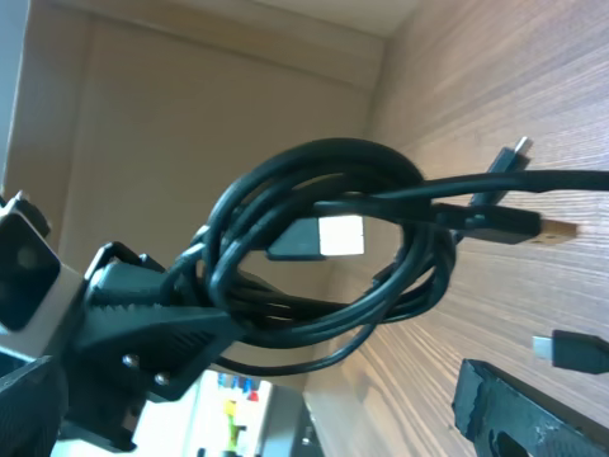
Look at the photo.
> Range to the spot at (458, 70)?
~53.0 cm.
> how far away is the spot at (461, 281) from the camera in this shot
~42.2 cm.
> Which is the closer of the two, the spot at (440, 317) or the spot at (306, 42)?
The spot at (440, 317).
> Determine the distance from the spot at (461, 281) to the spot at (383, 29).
~61.9 cm.
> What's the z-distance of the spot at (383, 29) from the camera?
~84.3 cm.
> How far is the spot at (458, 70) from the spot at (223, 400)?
~208.4 cm.
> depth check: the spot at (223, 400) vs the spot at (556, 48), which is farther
The spot at (223, 400).
